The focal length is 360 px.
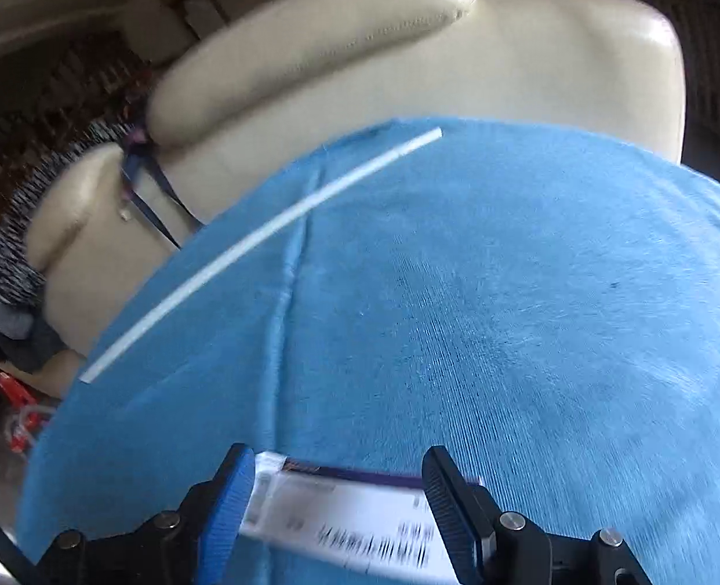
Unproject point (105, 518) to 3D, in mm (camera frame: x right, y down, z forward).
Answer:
(-210, 176, 192)

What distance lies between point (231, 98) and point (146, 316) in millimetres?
311

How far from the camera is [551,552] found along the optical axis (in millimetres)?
55

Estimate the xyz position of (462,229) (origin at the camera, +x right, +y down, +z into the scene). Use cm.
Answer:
(7.8, -4.9, 26.2)

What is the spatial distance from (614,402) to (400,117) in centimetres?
43.5

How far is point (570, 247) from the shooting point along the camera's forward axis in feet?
0.693

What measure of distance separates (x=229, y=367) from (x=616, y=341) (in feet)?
0.853

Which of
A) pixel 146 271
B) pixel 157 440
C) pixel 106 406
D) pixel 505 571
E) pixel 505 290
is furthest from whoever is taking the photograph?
pixel 146 271

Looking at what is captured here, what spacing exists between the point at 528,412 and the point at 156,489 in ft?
0.813

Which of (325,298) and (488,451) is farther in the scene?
(325,298)

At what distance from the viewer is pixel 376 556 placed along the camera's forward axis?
115mm

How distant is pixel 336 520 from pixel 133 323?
1.272 ft

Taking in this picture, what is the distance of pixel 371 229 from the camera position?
0.307m

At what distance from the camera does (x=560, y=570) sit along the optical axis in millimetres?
55

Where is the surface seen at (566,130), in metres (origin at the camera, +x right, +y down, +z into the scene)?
(0.232, -0.192, 0.325)

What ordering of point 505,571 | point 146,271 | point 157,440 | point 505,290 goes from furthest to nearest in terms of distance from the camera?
1. point 146,271
2. point 157,440
3. point 505,290
4. point 505,571

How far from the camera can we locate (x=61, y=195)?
0.524m

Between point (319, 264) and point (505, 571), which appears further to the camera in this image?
point (319, 264)

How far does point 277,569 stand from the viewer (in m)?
0.135

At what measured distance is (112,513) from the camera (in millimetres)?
193

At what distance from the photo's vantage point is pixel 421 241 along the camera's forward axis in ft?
0.887

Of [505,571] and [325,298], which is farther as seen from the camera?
[325,298]

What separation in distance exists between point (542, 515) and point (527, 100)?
1.584 feet
